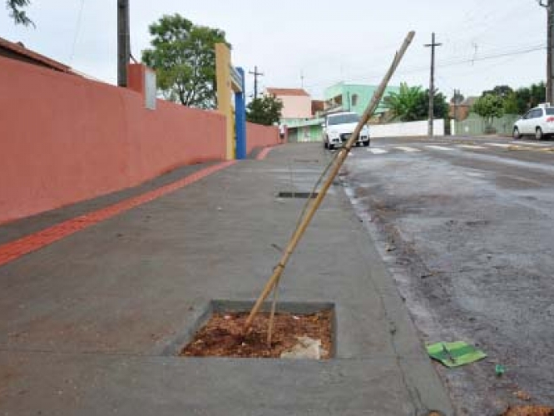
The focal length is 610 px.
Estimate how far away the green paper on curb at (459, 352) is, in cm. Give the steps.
Endpoints: (428, 355), (484, 352)
Real size ≈ 29.9 cm
Size in the image = √((484 − 428)² + (355 − 352)²) = 56 px
Distance = focal length × real size ÷ size in the image = 610 × 29.9 ÷ 56 = 325.7 cm
